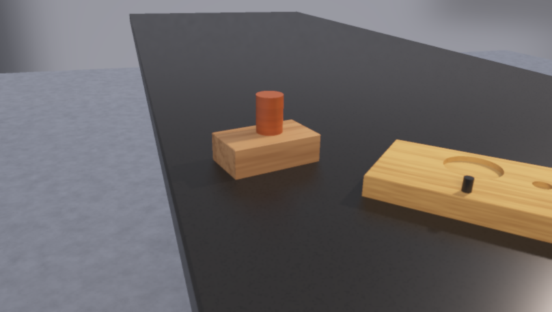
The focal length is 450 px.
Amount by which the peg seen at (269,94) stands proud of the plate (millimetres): 29mm
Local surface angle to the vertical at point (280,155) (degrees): 0 deg
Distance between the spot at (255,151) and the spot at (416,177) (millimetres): 107mm
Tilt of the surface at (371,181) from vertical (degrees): 1 deg
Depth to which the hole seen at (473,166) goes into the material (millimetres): 4mm
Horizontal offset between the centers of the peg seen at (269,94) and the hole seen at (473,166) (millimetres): 144mm
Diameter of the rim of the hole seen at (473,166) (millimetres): 38mm
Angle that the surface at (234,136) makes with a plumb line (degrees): 90 deg
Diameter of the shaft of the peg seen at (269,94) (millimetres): 20mm
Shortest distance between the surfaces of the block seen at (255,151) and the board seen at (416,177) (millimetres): 47mm
